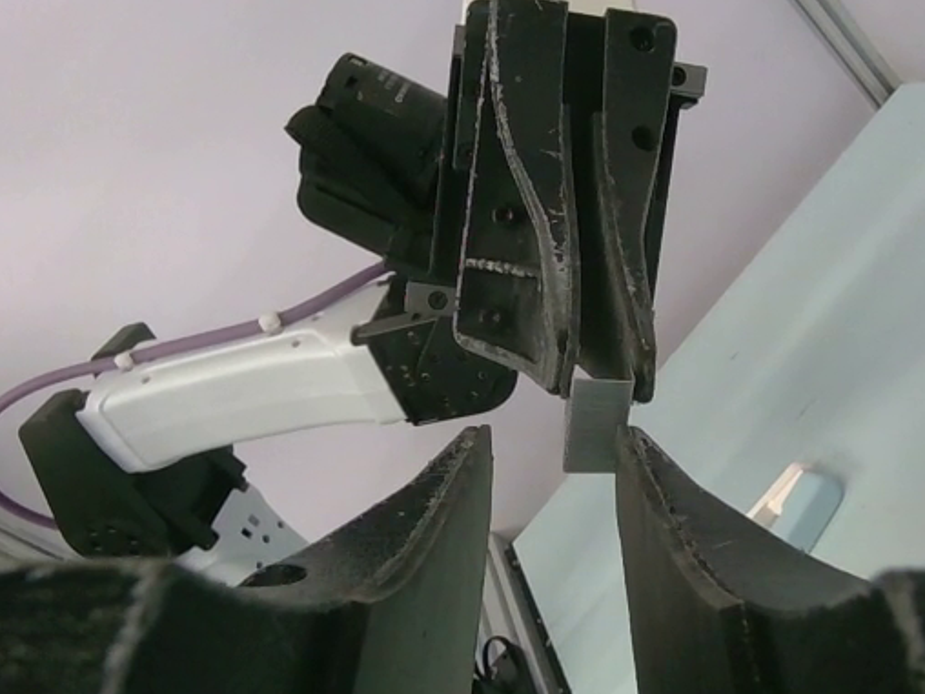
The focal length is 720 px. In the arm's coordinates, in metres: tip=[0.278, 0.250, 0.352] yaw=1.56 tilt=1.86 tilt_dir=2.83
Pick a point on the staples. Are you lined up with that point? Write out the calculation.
Staples: at (598, 427)
Spot straight below the gripper: (574, 457)
Offset right in the picture ≈ 0.007 m
Offset up in the picture ≈ 0.002 m
Picture right, in the arm's axes = (cos(yaw), sin(yaw)) = (cos(1.56), sin(1.56)) = (0.011, 1.000)
Picture up, in the arm's axes = (-sin(yaw), cos(yaw)) = (-1.000, 0.011)
Move = offset right × picture right + offset up × picture up = 0.007 × (0.011, 1.000) + 0.002 × (-1.000, 0.011) = (-0.002, 0.007) m
Target = tip + move = (0.278, 0.250) + (-0.002, 0.007) = (0.276, 0.257) m
Length of the move = √((-0.002)² + 0.007²) = 0.007 m
Lined up (within 0.02 m)? 0.007 < 0.02, so yes
